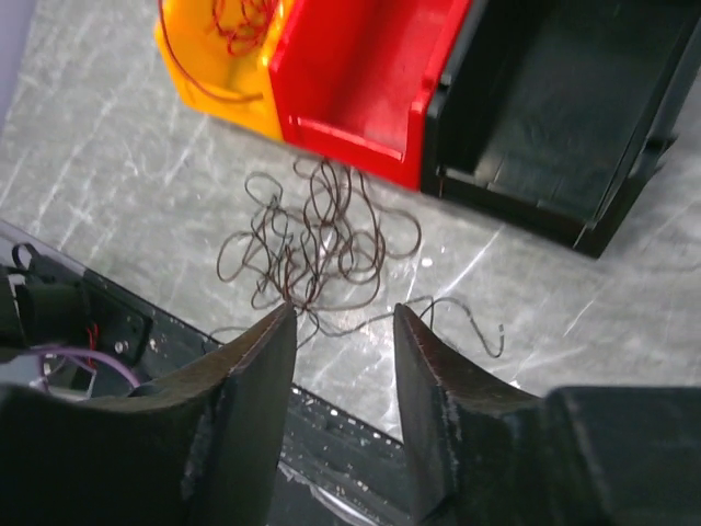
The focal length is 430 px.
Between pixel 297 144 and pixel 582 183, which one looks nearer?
pixel 582 183

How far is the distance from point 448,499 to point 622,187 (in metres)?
0.20

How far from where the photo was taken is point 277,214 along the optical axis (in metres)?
0.38

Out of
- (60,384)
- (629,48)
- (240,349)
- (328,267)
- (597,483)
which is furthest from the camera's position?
(60,384)

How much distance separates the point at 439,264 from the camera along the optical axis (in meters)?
0.32

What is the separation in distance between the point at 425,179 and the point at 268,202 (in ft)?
0.52

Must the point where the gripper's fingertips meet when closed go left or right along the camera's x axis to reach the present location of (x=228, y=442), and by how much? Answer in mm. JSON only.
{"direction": "left", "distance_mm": 18}

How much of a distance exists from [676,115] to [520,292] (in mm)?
137

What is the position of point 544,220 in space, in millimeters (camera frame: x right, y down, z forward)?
(113, -24, 261)

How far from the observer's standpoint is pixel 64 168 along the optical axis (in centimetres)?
50.1

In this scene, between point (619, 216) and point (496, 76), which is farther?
point (496, 76)

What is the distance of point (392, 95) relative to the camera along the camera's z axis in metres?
0.34

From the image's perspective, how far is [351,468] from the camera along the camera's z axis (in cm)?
33.6

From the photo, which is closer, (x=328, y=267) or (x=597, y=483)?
(x=597, y=483)

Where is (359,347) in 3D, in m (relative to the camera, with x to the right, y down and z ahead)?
(0.001, 0.069, 0.342)

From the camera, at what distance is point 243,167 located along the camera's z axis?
0.40 m

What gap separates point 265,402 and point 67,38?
1.987 feet

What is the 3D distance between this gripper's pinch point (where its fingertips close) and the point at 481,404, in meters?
0.09

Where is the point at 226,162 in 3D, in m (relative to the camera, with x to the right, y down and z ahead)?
(-0.125, -0.093, 0.406)

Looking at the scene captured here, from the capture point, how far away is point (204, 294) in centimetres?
40.7

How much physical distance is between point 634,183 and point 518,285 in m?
0.11

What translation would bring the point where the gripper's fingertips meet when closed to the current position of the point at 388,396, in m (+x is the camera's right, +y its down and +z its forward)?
(0.028, 0.085, 0.181)

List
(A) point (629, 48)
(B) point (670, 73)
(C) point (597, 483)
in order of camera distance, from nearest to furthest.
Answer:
1. (C) point (597, 483)
2. (B) point (670, 73)
3. (A) point (629, 48)

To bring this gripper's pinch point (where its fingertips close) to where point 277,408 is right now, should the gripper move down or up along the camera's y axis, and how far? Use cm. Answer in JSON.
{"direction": "down", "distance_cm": 2.3}

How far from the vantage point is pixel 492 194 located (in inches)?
10.57

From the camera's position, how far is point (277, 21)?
29.5 cm

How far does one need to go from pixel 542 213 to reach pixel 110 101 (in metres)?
0.47
